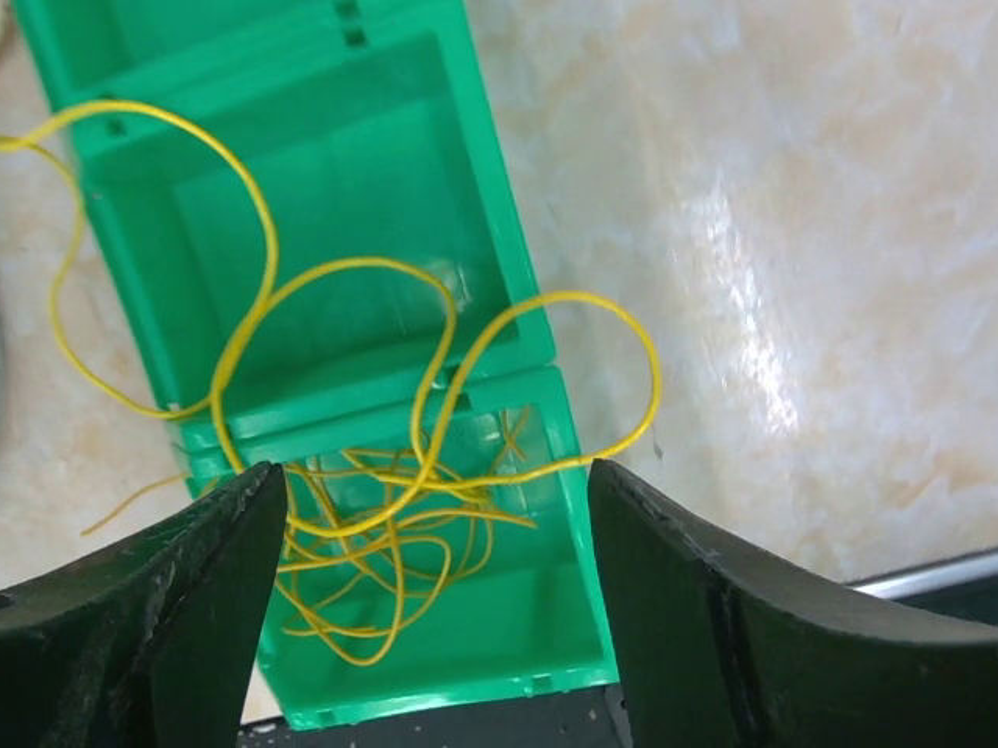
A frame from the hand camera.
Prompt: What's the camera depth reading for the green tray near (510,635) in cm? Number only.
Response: 27.5

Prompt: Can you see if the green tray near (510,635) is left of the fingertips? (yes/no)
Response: no

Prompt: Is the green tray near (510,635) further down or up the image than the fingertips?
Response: down

